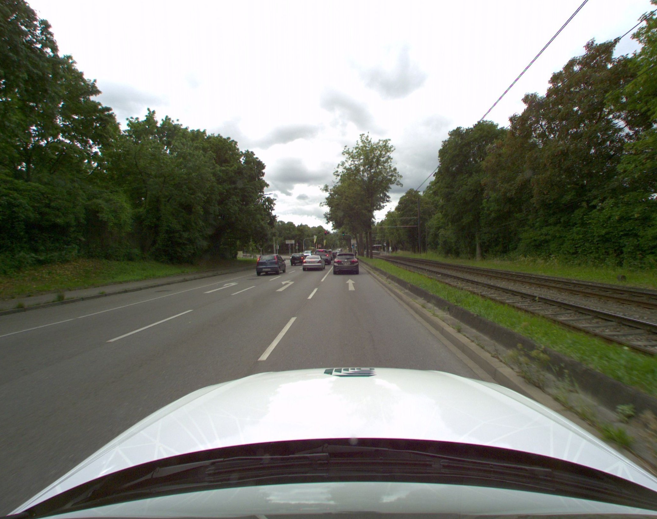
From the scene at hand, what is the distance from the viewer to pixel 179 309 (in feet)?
30.3

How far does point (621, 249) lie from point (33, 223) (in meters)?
30.1

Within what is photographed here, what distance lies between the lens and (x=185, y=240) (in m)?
26.9

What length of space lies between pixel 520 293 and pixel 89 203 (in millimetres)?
24324

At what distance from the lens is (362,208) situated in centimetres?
3962

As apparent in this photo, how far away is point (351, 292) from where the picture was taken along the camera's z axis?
1185 cm

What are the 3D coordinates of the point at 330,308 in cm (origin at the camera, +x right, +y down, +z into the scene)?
(9, 133, 855)

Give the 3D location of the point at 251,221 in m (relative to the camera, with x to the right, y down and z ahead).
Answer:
(-8.14, -4.03, 33.63)

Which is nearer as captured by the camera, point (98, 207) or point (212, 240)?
point (98, 207)

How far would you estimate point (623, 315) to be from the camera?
23.2 ft

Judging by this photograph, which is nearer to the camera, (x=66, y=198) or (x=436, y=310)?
(x=436, y=310)

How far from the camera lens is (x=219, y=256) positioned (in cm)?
3868

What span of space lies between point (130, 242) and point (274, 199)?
25.0m

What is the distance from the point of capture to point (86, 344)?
576cm

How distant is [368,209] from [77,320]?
3243 cm

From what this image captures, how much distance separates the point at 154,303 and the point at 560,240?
2295 cm

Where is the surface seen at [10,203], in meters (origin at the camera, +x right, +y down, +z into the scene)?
(-14.58, -2.58, 15.03)

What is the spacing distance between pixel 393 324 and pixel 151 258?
24.7 meters

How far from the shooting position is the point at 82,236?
19.4m

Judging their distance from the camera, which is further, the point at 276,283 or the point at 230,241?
the point at 230,241

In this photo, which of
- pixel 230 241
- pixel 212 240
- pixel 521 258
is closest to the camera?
pixel 521 258

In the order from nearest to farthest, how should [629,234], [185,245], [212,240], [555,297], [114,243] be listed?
[555,297] → [629,234] → [114,243] → [185,245] → [212,240]

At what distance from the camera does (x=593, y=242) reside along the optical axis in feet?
55.4
